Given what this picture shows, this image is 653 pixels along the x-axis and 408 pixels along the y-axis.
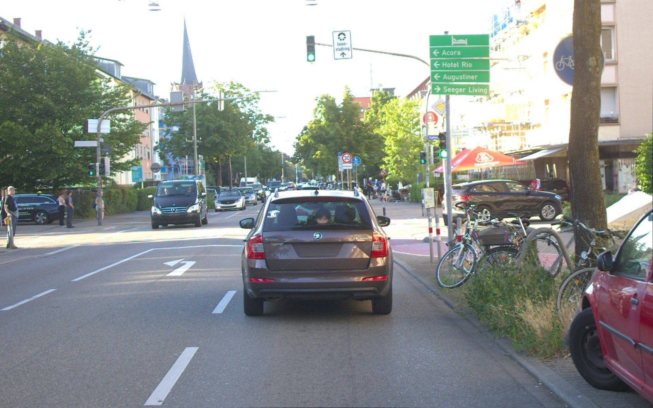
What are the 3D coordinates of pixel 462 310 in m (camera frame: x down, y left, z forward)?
(1.34, -1.68, 14.18)

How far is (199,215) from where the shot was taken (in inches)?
1751

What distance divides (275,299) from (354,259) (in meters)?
0.93

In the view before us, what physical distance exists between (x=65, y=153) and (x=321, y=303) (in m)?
48.6

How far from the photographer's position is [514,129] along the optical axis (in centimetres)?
7455

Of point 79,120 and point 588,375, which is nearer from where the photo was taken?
point 588,375

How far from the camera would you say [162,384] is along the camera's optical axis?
9.04 meters

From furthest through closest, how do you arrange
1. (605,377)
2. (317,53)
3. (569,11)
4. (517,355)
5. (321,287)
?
(569,11) → (317,53) → (321,287) → (517,355) → (605,377)

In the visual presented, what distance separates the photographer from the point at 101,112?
5989 cm

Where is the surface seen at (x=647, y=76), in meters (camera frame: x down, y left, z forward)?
(-5.56, -14.68, 52.92)

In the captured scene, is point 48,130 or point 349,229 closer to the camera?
point 349,229

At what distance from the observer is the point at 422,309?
1432 cm

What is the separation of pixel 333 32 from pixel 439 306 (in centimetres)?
2265

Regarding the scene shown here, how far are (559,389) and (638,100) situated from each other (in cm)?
4649

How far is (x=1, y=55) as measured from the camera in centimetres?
7187

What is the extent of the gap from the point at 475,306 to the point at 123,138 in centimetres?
4803

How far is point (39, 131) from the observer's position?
5854cm

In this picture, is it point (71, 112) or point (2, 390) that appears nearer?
point (2, 390)

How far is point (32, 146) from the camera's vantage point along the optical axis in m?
59.5

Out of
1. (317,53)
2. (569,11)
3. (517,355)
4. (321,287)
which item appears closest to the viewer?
(517,355)

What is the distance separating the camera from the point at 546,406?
8168 millimetres

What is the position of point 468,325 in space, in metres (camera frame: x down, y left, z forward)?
(1.36, -1.57, 12.63)

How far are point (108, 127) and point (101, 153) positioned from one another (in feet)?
23.3
